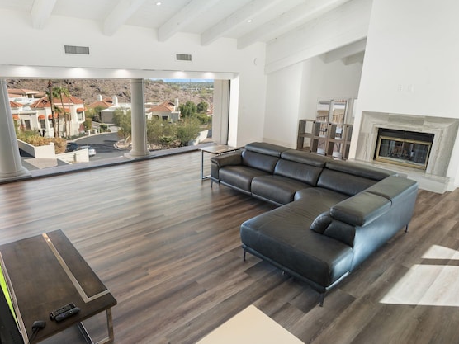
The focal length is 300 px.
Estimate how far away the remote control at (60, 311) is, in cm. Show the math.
Edge pixels: (49, 317), (74, 304)
Physical span across the line of sight: about 18.0 cm
Apparent span = sqrt((74 - 49)^2 + (317 - 304)^2) = 28 px
Distance = focal length * physical span / apparent span = 300 * 18.0 / 28 = 192.9 cm
